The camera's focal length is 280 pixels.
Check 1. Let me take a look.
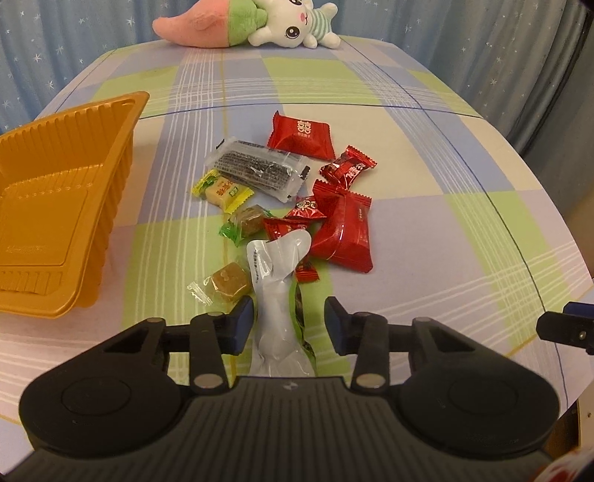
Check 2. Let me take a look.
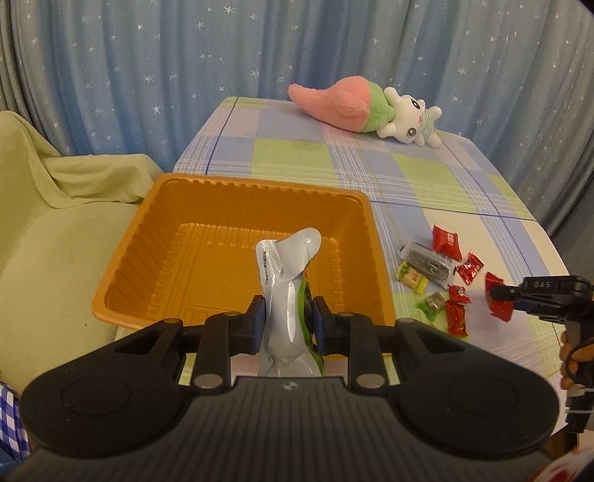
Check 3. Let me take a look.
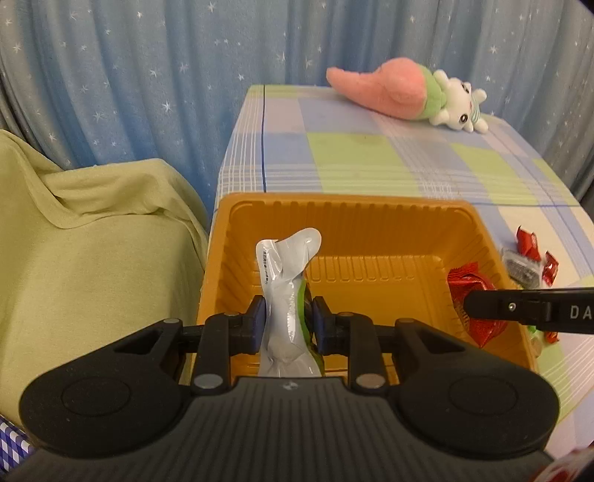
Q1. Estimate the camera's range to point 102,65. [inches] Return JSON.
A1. {"estimate_in": 22.3}

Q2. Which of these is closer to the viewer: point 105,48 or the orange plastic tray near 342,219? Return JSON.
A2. {"estimate": "orange plastic tray near 342,219"}

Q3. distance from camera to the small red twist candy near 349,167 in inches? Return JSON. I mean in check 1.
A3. {"estimate_in": 9.5}

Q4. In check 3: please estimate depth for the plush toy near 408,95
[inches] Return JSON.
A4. {"estimate_in": 17.2}

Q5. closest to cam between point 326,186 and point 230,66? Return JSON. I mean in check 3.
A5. {"estimate": "point 326,186"}

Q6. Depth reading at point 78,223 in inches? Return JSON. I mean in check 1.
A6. {"estimate_in": 7.8}

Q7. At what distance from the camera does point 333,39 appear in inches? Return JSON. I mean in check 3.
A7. {"estimate_in": 23.2}

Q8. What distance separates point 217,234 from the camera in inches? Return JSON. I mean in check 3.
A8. {"estimate_in": 8.8}

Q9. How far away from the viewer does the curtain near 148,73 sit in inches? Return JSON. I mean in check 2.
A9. {"estimate_in": 26.3}

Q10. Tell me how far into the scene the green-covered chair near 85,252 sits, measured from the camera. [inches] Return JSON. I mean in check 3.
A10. {"estimate_in": 26.8}

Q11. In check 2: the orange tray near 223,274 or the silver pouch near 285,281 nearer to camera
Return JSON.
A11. {"estimate": "silver pouch"}

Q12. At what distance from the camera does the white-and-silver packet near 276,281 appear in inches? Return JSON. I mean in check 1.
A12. {"estimate_in": 5.9}

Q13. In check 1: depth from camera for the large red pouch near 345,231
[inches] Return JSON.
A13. {"estimate_in": 7.1}

